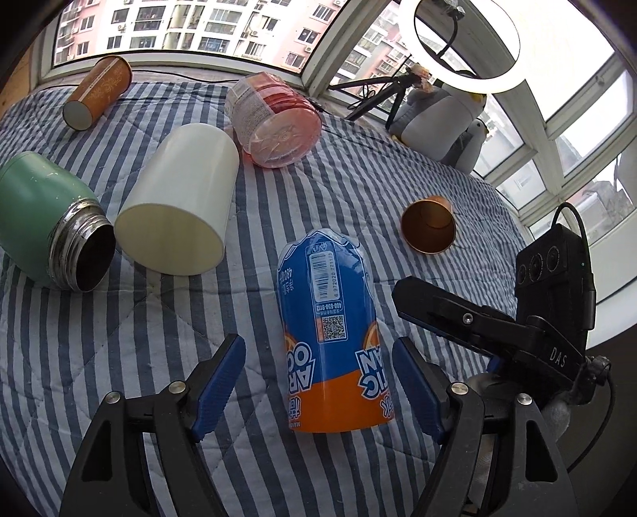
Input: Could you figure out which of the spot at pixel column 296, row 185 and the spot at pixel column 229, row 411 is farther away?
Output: The spot at pixel column 296, row 185
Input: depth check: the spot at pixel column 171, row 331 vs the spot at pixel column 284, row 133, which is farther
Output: The spot at pixel column 284, row 133
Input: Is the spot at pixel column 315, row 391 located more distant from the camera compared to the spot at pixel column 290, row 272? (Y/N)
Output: N
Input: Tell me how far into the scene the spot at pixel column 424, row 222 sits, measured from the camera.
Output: About 0.323 m
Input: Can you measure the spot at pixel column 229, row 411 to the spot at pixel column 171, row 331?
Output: About 0.067 m
